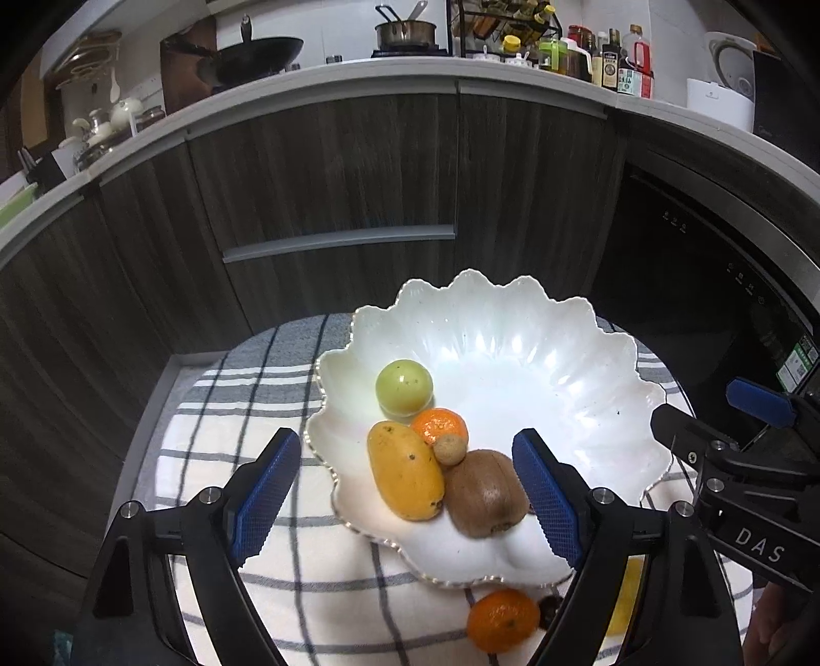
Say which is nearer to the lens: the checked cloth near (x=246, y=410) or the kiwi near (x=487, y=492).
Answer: The kiwi.
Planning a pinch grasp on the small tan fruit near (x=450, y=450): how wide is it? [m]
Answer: I'd put it at 0.023 metres.
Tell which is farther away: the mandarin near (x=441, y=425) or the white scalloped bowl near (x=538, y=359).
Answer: The white scalloped bowl sits farther back.
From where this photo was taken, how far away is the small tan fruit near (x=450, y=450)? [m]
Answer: Depth: 0.195 metres.
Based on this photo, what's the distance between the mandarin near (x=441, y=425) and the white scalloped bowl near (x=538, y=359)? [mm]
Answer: About 140 millimetres, straight-line.
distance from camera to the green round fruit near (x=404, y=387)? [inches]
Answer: Close to 9.7 inches.
